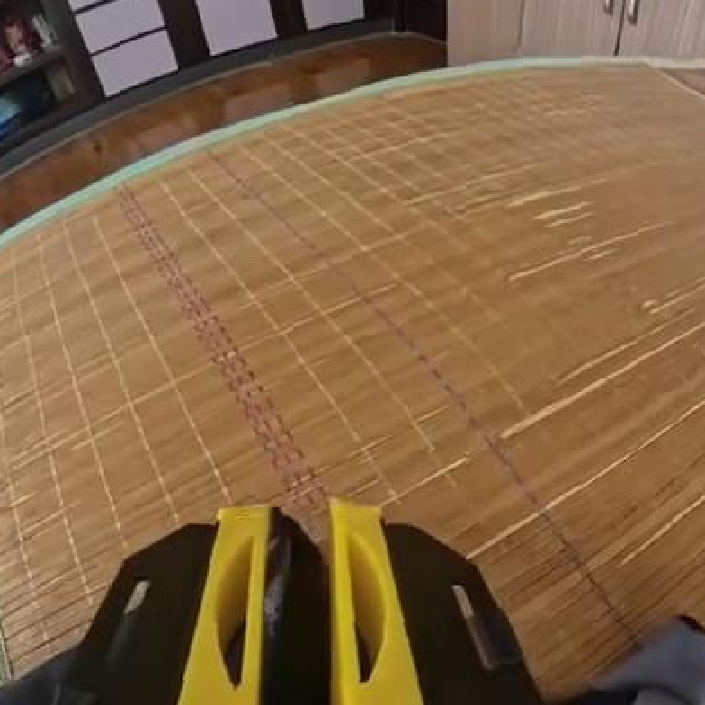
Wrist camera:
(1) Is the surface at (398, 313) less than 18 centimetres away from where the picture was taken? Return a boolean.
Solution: False
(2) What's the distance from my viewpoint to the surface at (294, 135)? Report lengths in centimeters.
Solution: About 53.3 centimetres.
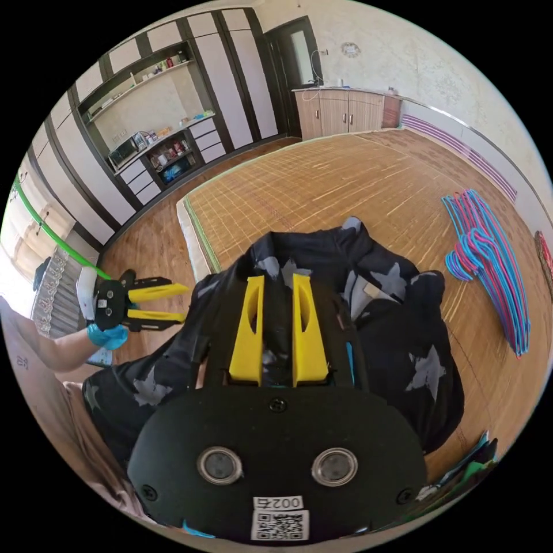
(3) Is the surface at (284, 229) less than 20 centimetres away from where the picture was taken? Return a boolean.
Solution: False
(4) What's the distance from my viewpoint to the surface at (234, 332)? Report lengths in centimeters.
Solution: About 7.4 centimetres.
